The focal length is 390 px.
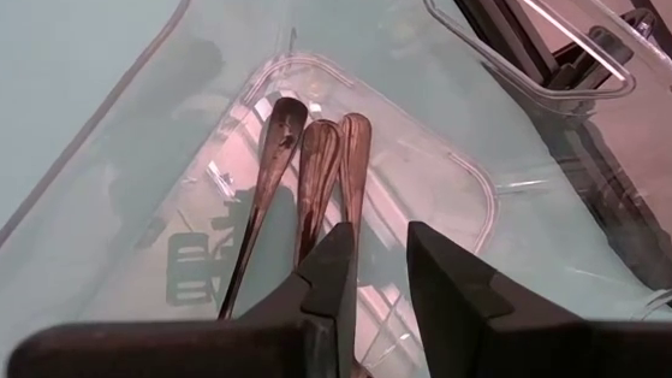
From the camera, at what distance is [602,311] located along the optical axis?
0.724 feet

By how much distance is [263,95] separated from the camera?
19.4 cm

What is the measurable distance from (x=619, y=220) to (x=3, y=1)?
0.329 m

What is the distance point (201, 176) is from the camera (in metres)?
0.185

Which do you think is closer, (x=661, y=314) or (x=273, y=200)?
(x=273, y=200)

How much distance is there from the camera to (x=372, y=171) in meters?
0.200

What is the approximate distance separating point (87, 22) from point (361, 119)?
0.138 metres

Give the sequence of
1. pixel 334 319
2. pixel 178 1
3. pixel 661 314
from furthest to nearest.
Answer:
1. pixel 661 314
2. pixel 178 1
3. pixel 334 319

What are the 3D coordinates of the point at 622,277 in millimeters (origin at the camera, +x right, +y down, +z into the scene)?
(166, 51, 224)

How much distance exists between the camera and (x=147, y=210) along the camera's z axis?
7.08 inches

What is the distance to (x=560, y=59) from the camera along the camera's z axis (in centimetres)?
21.2

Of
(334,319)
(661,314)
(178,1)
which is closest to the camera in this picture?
(334,319)

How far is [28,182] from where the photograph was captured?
0.170 meters

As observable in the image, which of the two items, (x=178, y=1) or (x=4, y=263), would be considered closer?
(x=4, y=263)

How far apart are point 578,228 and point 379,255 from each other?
0.119 m

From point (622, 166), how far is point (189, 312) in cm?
23.5

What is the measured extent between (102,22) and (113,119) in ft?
0.156

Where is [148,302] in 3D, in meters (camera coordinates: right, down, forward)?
(-0.086, 0.052, 0.177)

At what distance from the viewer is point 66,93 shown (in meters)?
0.176

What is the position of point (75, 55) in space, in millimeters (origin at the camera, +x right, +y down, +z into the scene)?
(-122, -62, 177)

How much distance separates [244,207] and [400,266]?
0.085 meters

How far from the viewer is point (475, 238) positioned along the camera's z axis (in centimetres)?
20.8
